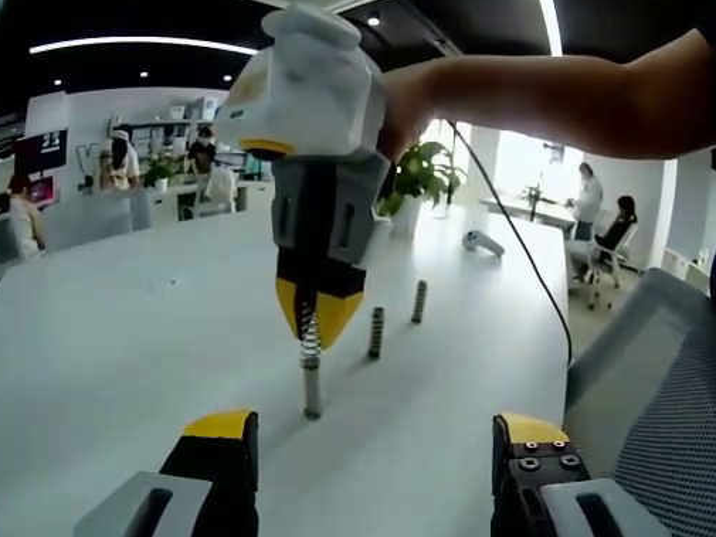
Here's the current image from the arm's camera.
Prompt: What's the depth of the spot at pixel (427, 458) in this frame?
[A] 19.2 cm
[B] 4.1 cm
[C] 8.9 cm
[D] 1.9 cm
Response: A

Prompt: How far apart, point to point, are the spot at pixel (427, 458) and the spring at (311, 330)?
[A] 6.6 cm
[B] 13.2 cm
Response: B

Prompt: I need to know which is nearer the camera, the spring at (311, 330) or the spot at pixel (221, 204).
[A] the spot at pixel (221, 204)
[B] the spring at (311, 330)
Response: B

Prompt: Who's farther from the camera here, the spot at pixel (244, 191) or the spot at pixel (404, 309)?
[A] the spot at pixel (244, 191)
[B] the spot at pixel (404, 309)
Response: A

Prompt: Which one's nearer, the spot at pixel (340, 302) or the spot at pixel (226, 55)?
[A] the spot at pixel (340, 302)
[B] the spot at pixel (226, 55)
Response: A

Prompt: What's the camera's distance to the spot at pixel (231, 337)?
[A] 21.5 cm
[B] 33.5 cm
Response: B

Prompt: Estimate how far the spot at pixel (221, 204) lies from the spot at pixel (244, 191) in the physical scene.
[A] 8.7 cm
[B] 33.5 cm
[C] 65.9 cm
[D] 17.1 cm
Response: B

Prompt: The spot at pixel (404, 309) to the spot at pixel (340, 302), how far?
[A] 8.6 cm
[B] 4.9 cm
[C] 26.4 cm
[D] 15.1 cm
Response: C

